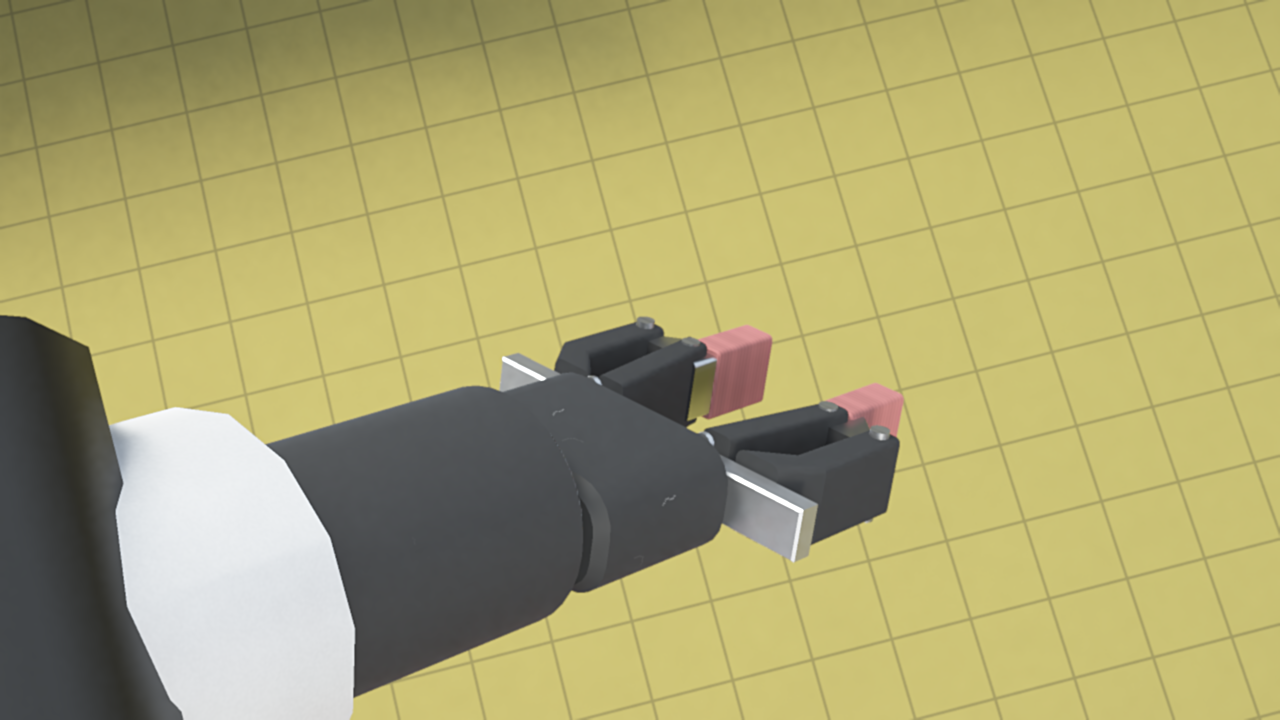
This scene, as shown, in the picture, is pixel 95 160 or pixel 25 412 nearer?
pixel 25 412

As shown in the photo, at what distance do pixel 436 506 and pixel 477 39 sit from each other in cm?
38.7

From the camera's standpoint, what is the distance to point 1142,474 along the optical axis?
27.56 inches

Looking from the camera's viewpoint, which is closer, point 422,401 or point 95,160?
point 422,401

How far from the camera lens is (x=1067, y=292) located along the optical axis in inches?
28.33

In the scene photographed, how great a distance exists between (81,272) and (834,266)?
0.262 meters

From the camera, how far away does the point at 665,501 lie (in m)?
0.430

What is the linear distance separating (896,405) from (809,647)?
0.690 ft

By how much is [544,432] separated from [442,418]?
0.84 inches

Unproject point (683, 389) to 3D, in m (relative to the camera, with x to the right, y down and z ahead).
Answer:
(0.010, 0.007, 0.497)

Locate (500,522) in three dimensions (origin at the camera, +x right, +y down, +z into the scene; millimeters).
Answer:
(-27, 31, 400)

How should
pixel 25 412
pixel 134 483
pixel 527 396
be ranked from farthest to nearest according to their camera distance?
pixel 527 396 → pixel 134 483 → pixel 25 412

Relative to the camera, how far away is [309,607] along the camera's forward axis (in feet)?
1.161

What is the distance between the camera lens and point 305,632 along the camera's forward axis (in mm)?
353

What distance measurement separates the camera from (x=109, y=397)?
2.328ft

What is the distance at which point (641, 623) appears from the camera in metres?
0.686

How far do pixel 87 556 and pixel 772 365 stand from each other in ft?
1.351

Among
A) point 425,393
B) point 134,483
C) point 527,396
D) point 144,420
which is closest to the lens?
point 134,483

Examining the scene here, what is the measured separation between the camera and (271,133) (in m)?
0.739

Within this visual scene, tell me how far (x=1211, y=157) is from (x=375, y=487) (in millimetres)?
441

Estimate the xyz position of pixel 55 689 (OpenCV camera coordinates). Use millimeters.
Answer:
(-86, 49, 307)

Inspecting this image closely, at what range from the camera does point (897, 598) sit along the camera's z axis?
2.257ft

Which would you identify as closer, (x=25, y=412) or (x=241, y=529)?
(x=25, y=412)
